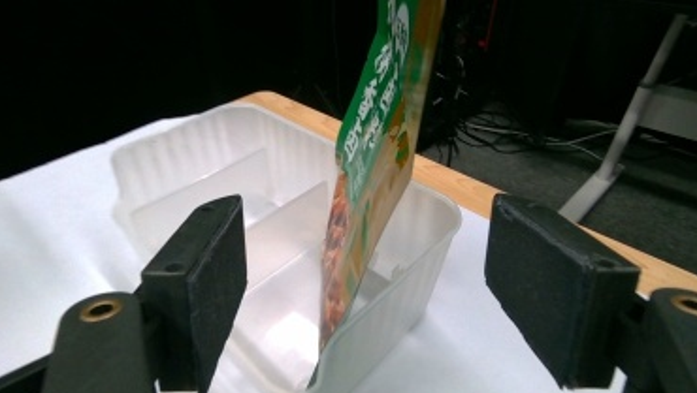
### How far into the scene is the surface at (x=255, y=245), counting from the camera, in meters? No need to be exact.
I'd estimate 0.28 meters.

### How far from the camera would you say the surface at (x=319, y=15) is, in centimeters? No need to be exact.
139 centimeters.

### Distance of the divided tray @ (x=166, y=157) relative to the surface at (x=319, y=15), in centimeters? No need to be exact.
122 centimeters

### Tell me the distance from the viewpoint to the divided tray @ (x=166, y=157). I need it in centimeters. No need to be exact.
Maybe 32 centimeters.

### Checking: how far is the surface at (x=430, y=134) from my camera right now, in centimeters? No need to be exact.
Depth: 174 centimeters.

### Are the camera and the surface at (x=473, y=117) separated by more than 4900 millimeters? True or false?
false

